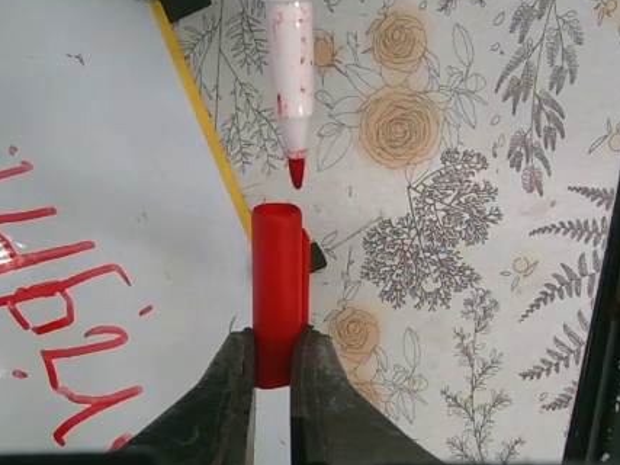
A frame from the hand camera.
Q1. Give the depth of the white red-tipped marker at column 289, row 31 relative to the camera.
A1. 11.3 centimeters.

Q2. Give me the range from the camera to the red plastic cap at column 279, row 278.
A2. 13.4 centimeters.

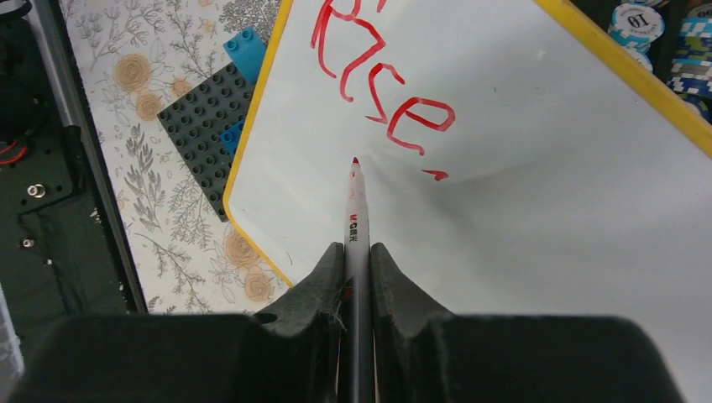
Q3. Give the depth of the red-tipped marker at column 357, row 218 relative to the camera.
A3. 14.8 centimeters.

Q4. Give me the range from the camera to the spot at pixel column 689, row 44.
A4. 27.6 centimeters.

